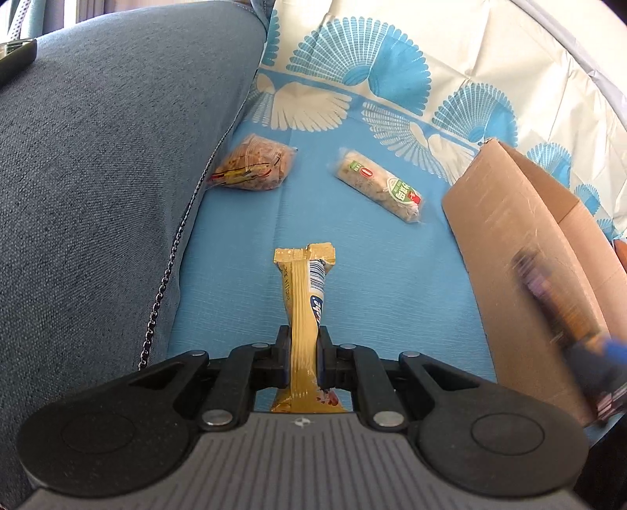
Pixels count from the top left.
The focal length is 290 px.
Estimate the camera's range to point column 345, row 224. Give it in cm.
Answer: ~30.0cm.
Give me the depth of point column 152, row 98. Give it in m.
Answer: ~0.114m.
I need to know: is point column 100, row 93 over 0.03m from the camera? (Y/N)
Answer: Y.
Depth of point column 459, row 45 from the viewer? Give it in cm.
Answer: ~39.7cm.
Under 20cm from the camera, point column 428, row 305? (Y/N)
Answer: N.
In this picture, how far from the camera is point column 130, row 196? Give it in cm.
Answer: ~10.2cm.
